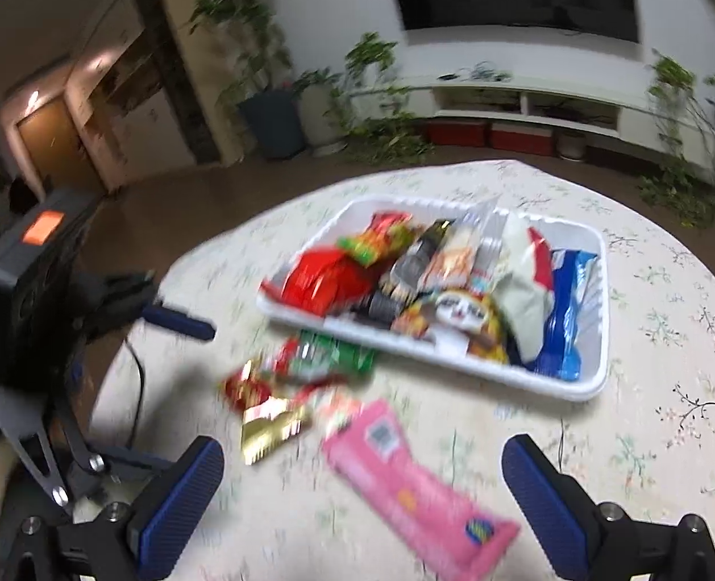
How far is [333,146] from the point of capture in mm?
2230

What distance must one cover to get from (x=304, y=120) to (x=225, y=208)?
802mm

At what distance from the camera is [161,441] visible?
0.230 metres

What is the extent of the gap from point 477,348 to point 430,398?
0.045 metres

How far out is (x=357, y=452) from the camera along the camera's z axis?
0.175 m

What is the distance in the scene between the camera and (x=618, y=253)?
11.08 inches

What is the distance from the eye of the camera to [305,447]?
0.676 feet

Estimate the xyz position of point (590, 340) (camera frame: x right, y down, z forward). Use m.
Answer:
(0.156, 0.028, 0.193)

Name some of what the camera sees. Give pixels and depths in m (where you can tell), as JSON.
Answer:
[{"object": "gold-red packet", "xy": [270, 418], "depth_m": 0.207}, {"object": "green-red packet", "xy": [330, 358], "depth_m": 0.233}, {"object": "white tray", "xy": [418, 347], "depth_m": 0.211}, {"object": "round floral table", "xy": [674, 430]}, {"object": "low white shelf", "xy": [532, 108], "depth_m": 1.563}, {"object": "pink packet", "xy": [418, 506], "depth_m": 0.146}]

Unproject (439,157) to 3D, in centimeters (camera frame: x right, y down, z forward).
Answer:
(46.0, -77.3, 185.8)

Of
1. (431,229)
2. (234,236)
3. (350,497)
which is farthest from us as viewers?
(234,236)

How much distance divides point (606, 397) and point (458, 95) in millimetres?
2110

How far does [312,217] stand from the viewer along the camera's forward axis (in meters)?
0.449

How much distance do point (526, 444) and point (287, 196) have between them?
1.919 metres

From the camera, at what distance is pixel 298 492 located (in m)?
0.182

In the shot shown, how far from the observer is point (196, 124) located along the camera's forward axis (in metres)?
2.712

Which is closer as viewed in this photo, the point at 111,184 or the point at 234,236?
the point at 234,236

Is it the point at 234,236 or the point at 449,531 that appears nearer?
the point at 449,531
